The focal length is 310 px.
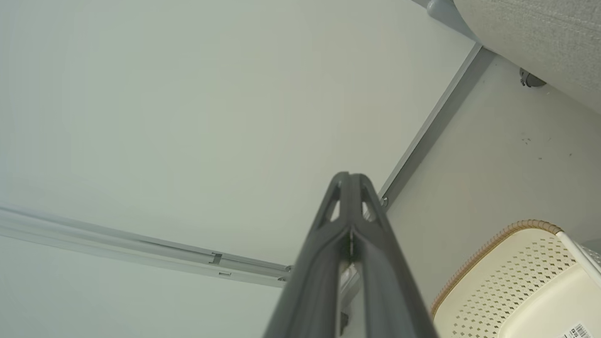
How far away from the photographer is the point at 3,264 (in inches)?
35.15

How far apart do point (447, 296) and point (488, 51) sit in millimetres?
608

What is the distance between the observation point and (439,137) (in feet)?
2.795

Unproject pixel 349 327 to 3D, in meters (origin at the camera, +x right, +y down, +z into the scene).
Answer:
(0.166, 0.528, 1.033)

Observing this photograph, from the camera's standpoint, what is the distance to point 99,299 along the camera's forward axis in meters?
0.898

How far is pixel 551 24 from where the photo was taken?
8.82 inches

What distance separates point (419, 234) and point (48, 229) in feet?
3.593

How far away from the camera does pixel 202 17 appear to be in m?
0.692

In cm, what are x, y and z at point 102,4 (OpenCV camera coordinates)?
(-41.8, -35.1, 68.0)

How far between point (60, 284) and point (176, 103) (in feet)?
1.929

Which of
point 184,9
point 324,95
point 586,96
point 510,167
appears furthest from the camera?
point 324,95

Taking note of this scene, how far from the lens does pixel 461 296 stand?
47.5 cm

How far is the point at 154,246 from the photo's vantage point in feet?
3.492

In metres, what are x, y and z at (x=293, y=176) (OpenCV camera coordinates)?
(-0.018, 0.024, 0.933)

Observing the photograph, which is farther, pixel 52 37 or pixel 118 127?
pixel 118 127

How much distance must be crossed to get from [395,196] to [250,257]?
21.78 inches

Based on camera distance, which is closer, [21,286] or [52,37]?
[52,37]

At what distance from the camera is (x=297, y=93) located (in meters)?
0.784

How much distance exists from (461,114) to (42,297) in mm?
1234

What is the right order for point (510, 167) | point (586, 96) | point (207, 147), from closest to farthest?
point (586, 96) < point (510, 167) < point (207, 147)

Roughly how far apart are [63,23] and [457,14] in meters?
0.870

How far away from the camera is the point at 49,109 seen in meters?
0.822

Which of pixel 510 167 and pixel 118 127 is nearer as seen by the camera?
pixel 510 167
